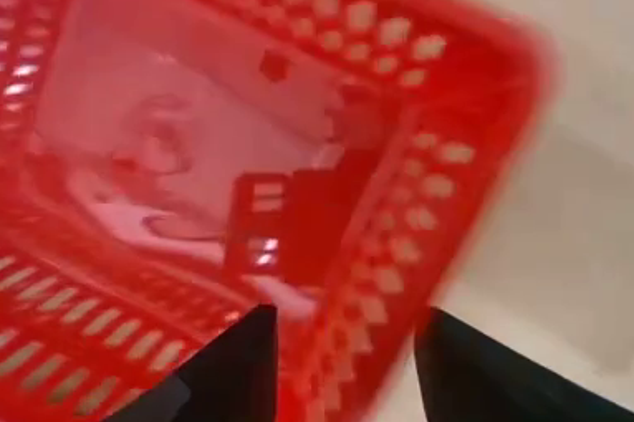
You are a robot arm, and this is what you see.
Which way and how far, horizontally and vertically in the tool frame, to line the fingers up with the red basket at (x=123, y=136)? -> left: 65 mm and up: 30 mm
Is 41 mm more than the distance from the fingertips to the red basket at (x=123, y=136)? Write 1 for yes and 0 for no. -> 0
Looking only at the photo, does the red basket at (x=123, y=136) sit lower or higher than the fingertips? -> higher
